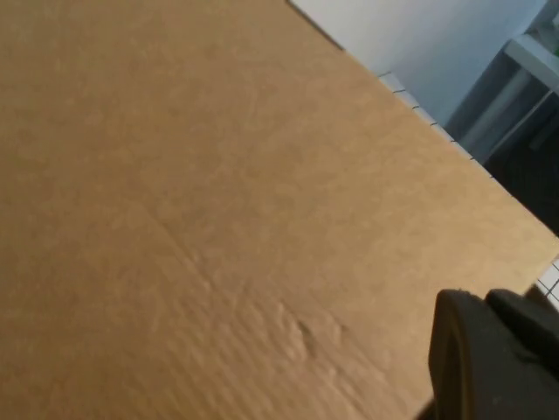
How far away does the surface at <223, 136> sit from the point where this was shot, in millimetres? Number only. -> 204
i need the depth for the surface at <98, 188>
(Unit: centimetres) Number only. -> 16.9
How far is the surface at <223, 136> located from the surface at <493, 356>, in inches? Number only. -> 5.5
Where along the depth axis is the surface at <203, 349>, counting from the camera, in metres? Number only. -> 0.147
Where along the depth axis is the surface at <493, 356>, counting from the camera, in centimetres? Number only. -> 8.6
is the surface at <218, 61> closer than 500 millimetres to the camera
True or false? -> true
